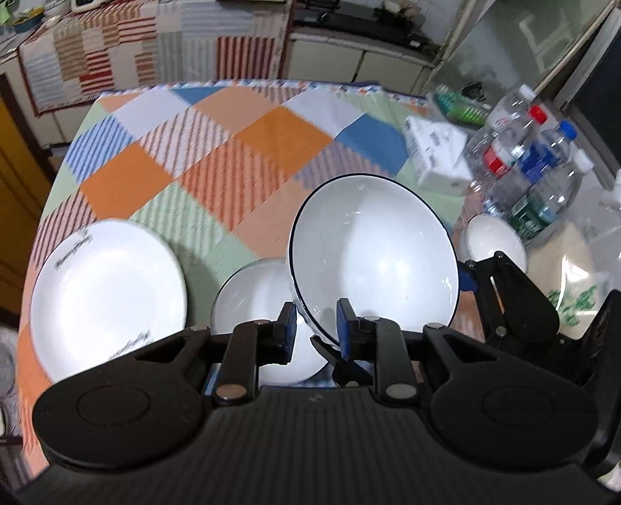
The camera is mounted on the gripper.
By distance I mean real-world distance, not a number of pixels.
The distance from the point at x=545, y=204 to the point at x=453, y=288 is 28.1 centimeters.
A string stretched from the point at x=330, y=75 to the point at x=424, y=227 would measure 128.5 centimeters.
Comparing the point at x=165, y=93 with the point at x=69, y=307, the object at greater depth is the point at x=165, y=93.
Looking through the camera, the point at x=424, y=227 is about 17.9 centimeters away.
